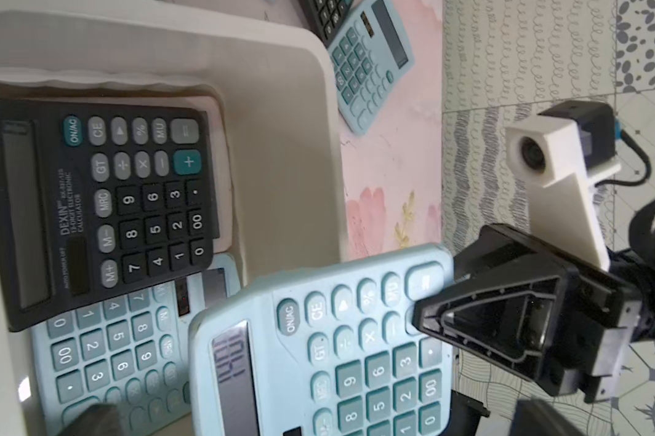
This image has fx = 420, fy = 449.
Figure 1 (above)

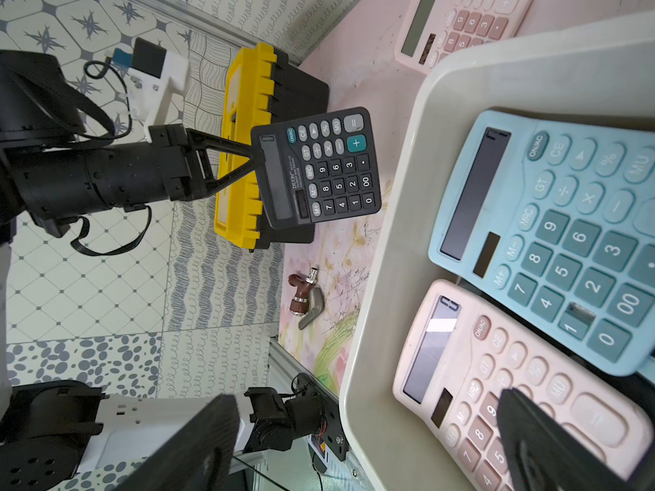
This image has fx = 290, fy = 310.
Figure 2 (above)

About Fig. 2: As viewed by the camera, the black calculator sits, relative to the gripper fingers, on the left.
